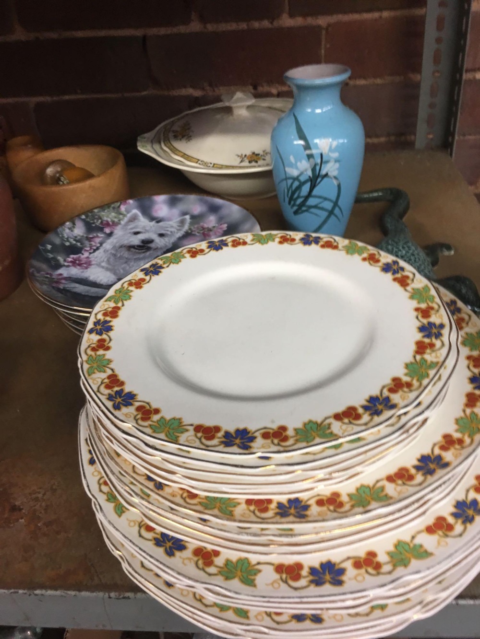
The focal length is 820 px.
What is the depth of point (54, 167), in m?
0.856
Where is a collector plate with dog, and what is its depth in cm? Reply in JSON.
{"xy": [125, 243], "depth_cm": 81.1}
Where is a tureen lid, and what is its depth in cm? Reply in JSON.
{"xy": [224, 132], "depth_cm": 88.0}
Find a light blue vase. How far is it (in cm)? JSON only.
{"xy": [318, 151], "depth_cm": 74.8}
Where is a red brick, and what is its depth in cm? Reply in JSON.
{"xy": [231, 56], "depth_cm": 95.6}
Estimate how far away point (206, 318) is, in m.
0.646
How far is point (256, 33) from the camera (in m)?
0.939
